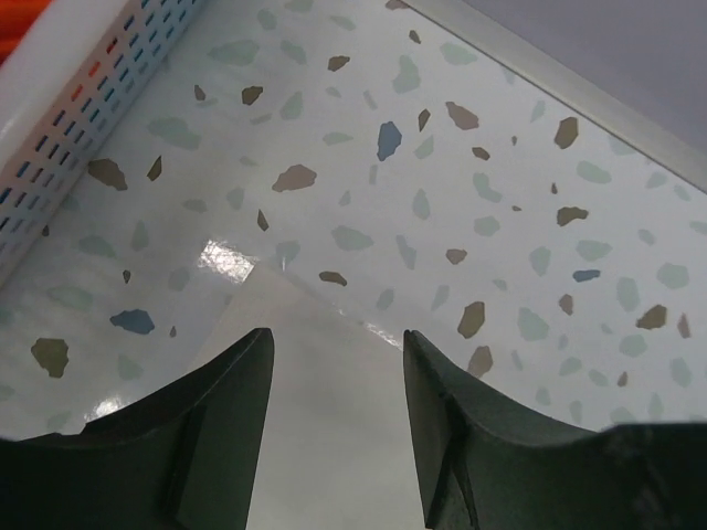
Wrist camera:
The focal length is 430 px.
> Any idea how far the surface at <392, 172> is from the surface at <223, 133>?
0.088 meters
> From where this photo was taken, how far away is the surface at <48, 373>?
0.196 meters
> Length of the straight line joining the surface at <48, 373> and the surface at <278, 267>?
0.116 meters
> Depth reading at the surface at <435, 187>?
0.227 meters
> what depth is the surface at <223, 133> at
0.216 meters
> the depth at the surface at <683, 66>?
0.214 meters
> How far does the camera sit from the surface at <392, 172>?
0.225 meters
